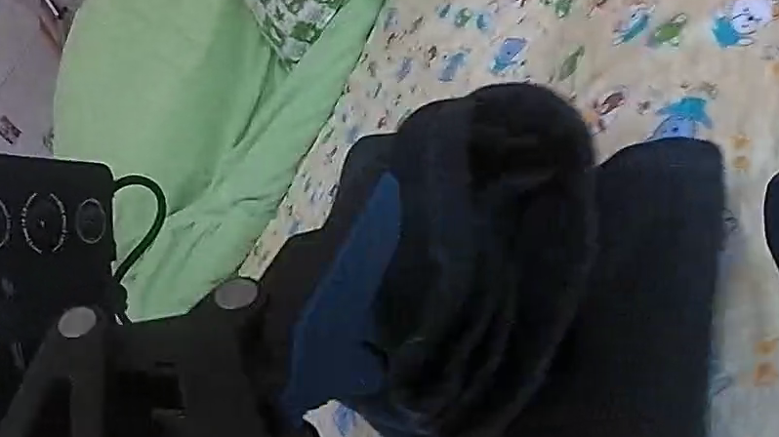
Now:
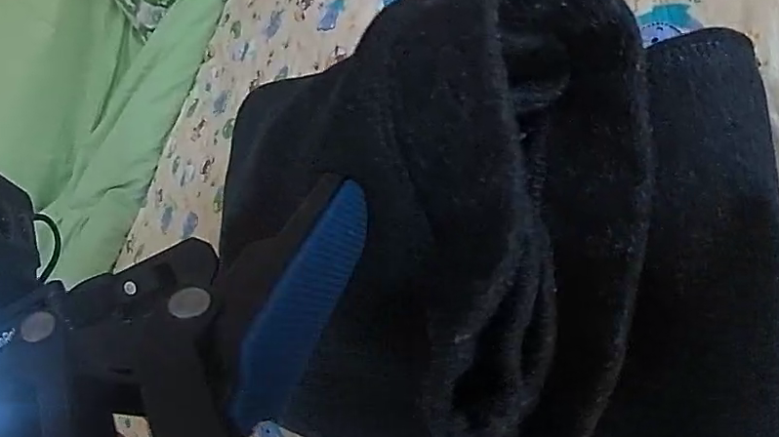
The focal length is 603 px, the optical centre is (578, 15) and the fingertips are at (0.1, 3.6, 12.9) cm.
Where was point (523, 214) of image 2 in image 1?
[489, 264]
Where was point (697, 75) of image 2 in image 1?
[650, 177]
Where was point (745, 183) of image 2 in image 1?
[675, 266]
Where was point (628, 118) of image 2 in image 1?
[579, 206]
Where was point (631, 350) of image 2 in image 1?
[557, 377]
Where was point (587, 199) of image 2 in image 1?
[541, 264]
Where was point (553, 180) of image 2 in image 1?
[528, 242]
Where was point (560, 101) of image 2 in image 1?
[547, 184]
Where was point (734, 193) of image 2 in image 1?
[656, 274]
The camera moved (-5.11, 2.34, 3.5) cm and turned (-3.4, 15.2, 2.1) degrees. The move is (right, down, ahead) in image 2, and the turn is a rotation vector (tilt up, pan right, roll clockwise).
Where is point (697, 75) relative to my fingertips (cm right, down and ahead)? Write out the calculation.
Same point in image 1: (650, 177)
Lens distortion: small
Without the rotation = (650, 177) rotated by (3.4, -15.2, -2.1) degrees = (494, 140)
Disparity in x = 494 - 697 = -203 px
Pixels from centre = 494 - 578 = -84 px
Depth = (focal length * move right - pixels from centre * move ahead) / disparity = (603 * (-5.11) - (-84) * 3.5) / (-203) = (-3081.33 - (-294)) / (-203) = -2787.33 / (-203) = 13.7 cm
Right of the camera = (x - centre x) * depth / focal length = (697 - 578) * 13.7 / 603 = 2.7 cm
Down from the camera = (y - centre y) * depth / focal length = (75 - 15) * 13.7 / 603 = 1.4 cm
From the fingertips = (right, down, depth) - fingertips = (2.7, 1.4, 13.7) - (0.1, 3.6, 12.9) = (2.6, -2.2, 0.8) cm
Would closing now pinch that exact spot? no
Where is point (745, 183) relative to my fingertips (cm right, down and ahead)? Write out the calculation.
Same point in image 1: (675, 266)
Lens distortion: large, but it mostly cancels out here
Without the rotation = (675, 266) rotated by (3.4, -15.2, -2.1) degrees = (522, 222)
Disparity in x = 522 - 745 = -223 px
Pixels from centre = 522 - 578 = -56 px
Depth = (focal length * move right - pixels from centre * move ahead) / disparity = (603 * (-5.11) - (-56) * 3.5) / (-223) = (-3081.33 - (-196)) / (-223) = -2885.33 / (-223) = 12.9 cm
Right of the camera: about 3.8 cm
Down from the camera: about 3.8 cm
From the fingertips = (right, down, depth) - fingertips = (3.8, 3.8, 12.9) - (0.1, 3.6, 12.9) = (3.7, 0.2, 0.0) cm
Would closing now pinch that exact spot? maybe
